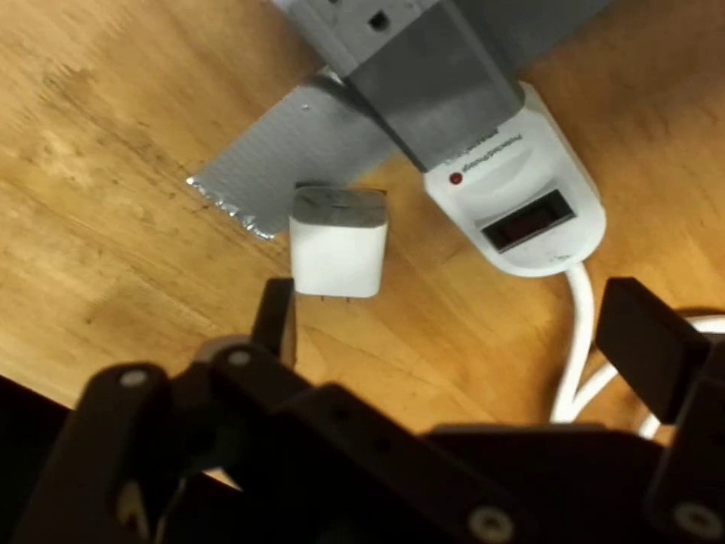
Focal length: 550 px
Less than 21 centimeters from the camera: is that where the surface at (542, 333) is? True or false?
=> False
What's the distance from my viewpoint to the surface at (115, 508), in cm?
=> 7.6 centimeters
From the camera, how far is the surface at (370, 258), in cm?
=> 24.6 centimeters
